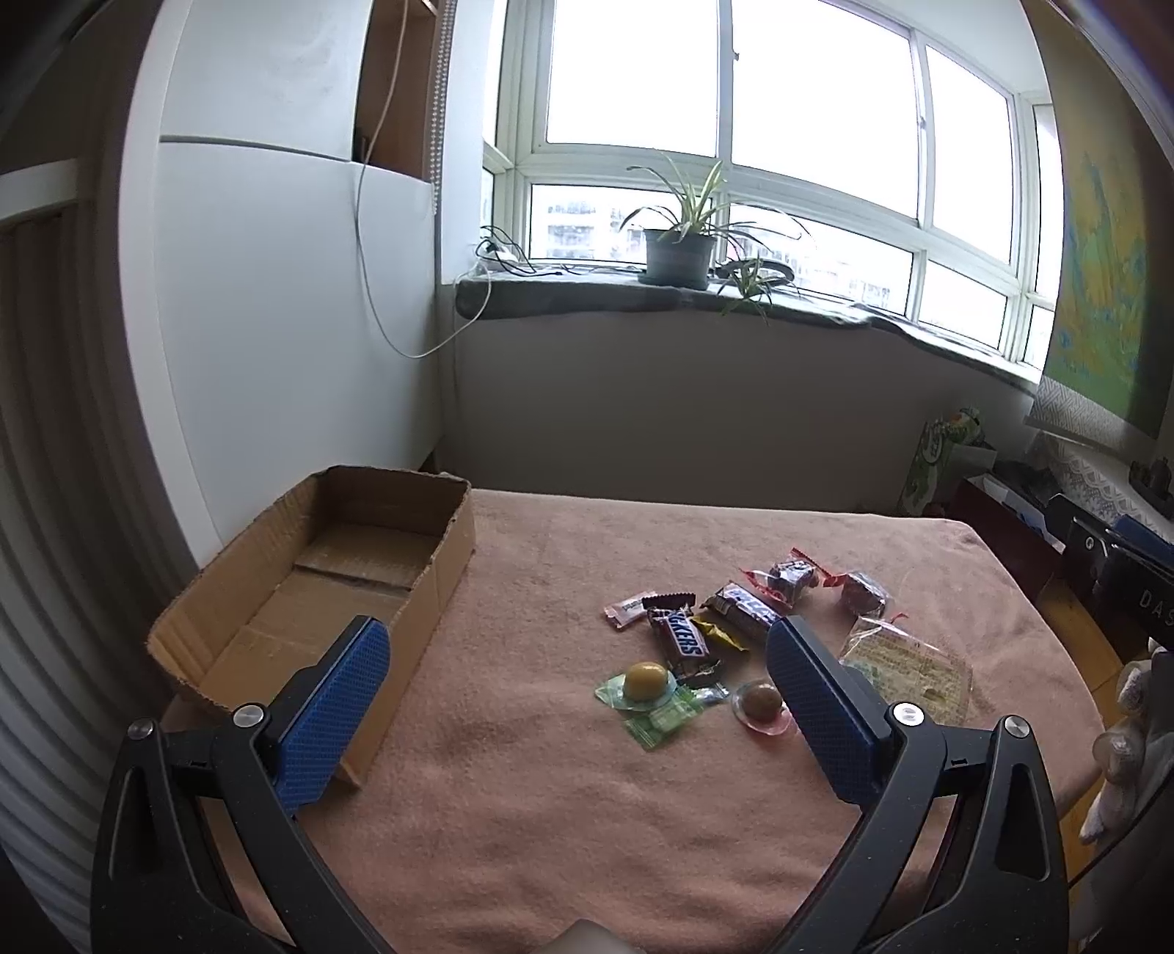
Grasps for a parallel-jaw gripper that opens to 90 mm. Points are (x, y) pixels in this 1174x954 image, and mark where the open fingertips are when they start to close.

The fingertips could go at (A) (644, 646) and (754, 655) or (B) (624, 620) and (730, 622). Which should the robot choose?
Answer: A

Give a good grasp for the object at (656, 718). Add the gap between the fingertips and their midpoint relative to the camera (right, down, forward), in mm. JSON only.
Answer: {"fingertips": [[651, 651], [747, 660]], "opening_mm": 70, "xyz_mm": [86, 118, 294]}

